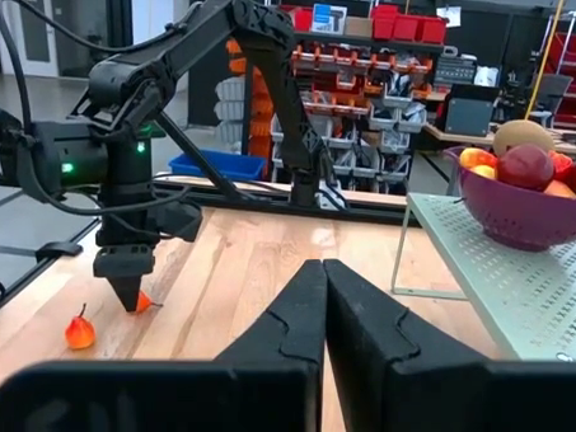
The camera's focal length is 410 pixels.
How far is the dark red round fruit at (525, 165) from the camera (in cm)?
38.1
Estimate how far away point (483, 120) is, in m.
2.421
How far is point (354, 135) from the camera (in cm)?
257.4
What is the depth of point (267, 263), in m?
0.653
